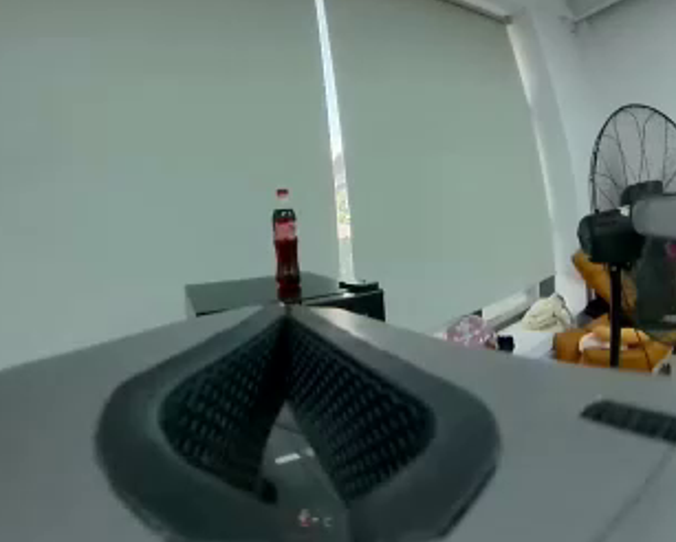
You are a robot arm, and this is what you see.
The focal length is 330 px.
<question>Any bottle in view? Write 1 for yes and 0 for no.</question>
<answer>1</answer>
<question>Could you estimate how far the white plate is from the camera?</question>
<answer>I can't find the white plate in this picture.</answer>
